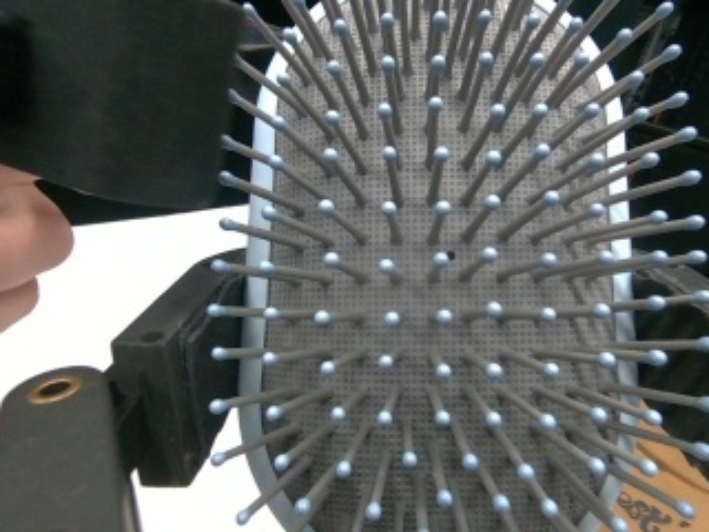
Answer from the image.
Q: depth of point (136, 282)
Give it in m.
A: 0.346
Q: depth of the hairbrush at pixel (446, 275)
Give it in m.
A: 0.081
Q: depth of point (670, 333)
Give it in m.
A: 0.075
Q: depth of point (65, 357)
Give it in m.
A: 0.279
